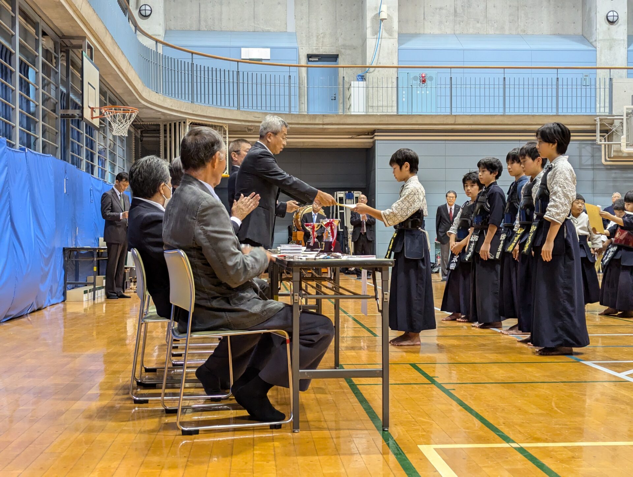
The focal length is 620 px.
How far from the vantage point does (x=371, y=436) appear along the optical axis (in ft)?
8.36

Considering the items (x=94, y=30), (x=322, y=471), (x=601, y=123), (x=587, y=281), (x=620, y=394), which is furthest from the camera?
(x=601, y=123)

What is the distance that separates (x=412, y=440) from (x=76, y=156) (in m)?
7.86

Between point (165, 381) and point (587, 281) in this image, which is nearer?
point (165, 381)

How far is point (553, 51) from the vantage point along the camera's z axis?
50.8 ft

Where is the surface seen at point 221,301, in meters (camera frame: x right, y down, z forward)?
(-0.39, 0.26, 2.56)

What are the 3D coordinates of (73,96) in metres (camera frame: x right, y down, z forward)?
(-3.53, -2.05, 9.01)

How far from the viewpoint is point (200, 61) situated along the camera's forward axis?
1331cm

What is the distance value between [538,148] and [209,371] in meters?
2.82

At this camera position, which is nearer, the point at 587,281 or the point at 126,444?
the point at 126,444

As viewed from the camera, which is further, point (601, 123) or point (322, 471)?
point (601, 123)

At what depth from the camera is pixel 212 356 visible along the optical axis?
3.13 meters

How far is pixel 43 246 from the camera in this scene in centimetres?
695

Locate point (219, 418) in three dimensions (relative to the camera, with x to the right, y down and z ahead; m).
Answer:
(-0.44, 0.81, 2.80)

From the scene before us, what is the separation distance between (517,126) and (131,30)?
810 cm

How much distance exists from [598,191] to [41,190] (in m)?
11.5

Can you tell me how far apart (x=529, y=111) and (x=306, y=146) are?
5181 mm

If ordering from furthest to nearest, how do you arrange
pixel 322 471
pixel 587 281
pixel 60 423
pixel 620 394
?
pixel 587 281 → pixel 620 394 → pixel 60 423 → pixel 322 471

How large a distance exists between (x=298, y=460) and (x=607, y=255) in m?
5.56

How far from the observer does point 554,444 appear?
2.43 meters

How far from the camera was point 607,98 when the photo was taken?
543 inches

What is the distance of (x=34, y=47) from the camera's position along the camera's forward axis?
24.6 feet

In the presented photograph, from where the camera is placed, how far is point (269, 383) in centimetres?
267
